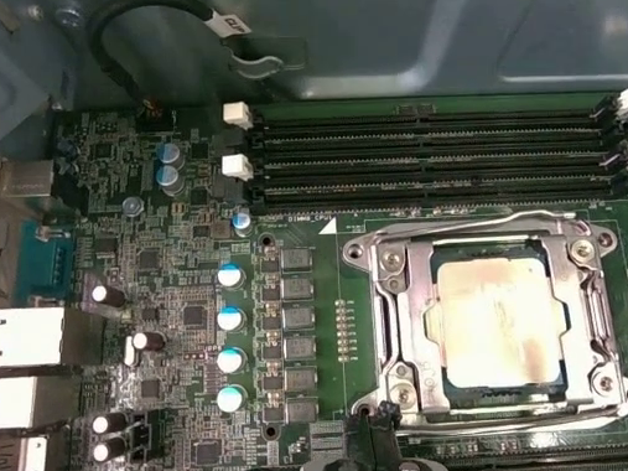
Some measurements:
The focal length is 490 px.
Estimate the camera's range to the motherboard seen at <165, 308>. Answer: 17.8 cm
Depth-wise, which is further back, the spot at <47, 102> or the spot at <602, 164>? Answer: The spot at <602, 164>
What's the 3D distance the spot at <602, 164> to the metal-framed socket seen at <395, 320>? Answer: 10.2 cm
